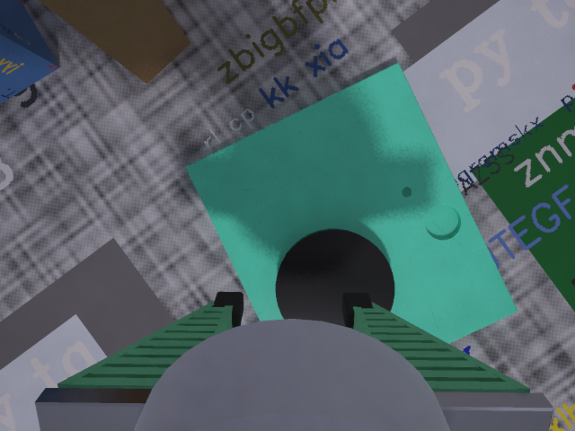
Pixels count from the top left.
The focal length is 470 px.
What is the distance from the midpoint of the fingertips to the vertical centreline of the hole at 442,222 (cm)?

7.6

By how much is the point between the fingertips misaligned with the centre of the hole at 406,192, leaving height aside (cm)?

6.8

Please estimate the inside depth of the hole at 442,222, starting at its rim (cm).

0.4

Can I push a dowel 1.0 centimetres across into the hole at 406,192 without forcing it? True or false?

false

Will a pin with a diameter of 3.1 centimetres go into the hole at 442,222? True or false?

false

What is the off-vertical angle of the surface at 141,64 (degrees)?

0

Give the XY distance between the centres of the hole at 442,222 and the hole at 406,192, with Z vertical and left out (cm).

2.2

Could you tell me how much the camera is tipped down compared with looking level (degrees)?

88

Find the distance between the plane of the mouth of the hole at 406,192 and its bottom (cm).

0.3

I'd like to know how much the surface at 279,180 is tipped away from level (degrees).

0

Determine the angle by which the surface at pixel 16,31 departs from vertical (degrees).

0

